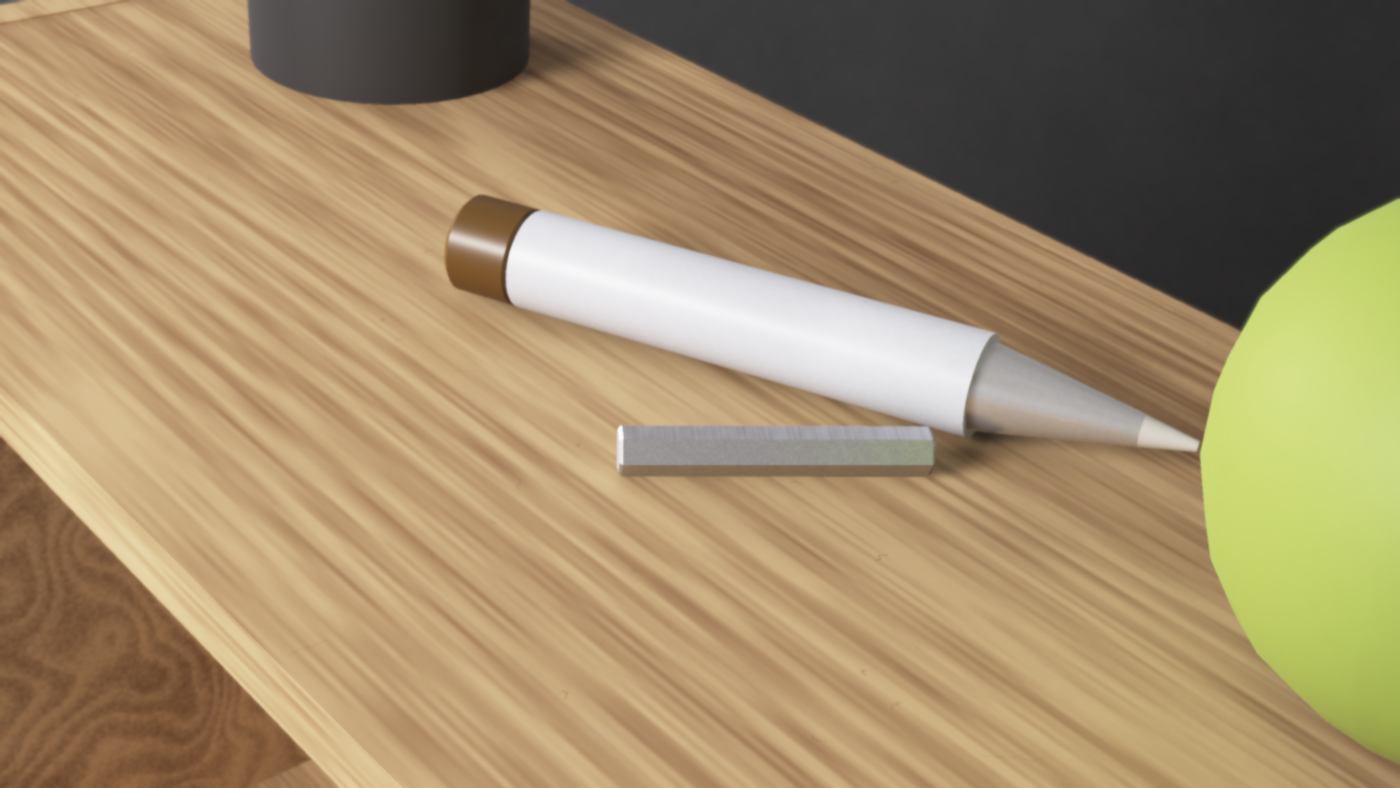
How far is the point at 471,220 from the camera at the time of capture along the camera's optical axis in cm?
32.7

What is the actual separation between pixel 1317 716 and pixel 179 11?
0.303 m

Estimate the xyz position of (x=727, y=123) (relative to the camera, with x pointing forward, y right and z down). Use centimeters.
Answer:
(40.8, 0.6, -5.6)

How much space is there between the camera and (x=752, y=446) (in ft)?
0.950

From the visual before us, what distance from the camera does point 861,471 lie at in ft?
0.962

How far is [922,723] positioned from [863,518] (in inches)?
1.78

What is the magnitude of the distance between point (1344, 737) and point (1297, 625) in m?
0.033

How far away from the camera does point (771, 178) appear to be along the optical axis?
386 mm

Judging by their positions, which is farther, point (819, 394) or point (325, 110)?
point (325, 110)

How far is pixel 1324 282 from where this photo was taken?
22.8 centimetres

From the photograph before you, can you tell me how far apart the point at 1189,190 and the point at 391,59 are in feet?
1.767

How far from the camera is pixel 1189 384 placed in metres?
0.325

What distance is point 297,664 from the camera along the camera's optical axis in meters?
0.249

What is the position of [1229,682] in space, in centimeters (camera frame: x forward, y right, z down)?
(25.7, 6.9, 3.7)

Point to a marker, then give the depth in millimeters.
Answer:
[781,329], 306 millimeters

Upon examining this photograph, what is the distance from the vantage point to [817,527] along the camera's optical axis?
282 mm

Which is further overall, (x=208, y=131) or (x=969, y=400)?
(x=208, y=131)

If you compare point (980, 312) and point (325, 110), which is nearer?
point (980, 312)
